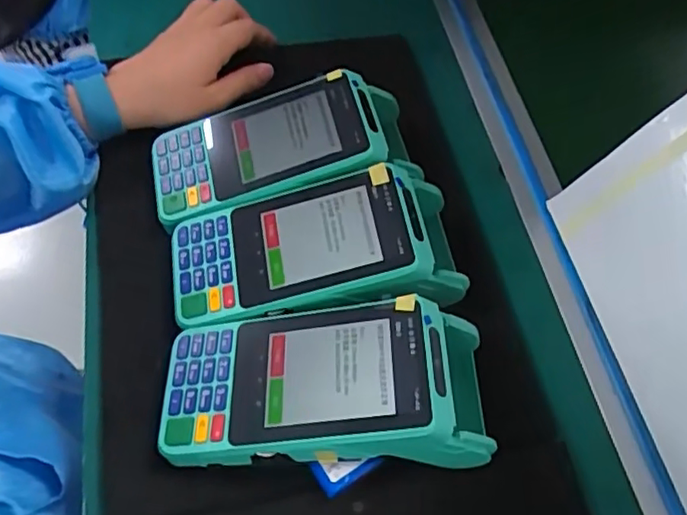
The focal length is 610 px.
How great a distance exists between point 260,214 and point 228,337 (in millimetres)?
76

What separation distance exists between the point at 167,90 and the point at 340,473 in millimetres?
257

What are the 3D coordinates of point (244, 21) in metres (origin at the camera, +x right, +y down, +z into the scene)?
(-0.070, -0.166, 0.429)

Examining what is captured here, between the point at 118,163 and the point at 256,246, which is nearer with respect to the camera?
the point at 256,246

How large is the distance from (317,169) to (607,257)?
7.77 inches

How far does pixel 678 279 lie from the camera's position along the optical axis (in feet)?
1.27

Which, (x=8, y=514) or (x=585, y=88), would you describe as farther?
(x=585, y=88)

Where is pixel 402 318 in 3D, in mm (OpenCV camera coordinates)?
(30, 31, 315)

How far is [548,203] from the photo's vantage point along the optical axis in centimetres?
42.6

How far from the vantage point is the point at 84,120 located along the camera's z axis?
0.40 m

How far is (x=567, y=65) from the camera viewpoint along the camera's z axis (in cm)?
70.4

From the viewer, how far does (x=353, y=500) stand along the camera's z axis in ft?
1.05

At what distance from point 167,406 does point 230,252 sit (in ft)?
0.30

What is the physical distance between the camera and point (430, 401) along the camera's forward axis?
0.937 ft

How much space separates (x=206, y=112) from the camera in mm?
405

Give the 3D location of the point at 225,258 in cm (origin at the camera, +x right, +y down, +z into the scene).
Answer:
(-6.8, 0.1, 35.2)

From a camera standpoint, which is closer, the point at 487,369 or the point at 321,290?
the point at 321,290

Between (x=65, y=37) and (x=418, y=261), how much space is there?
0.54 metres

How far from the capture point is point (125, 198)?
41.9cm

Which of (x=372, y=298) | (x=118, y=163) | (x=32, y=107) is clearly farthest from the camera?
(x=118, y=163)

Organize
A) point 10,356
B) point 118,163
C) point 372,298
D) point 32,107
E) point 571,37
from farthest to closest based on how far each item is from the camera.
point 571,37 > point 10,356 > point 118,163 > point 32,107 > point 372,298

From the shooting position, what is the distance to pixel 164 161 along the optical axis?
39.5cm

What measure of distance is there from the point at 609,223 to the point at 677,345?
4.07 inches
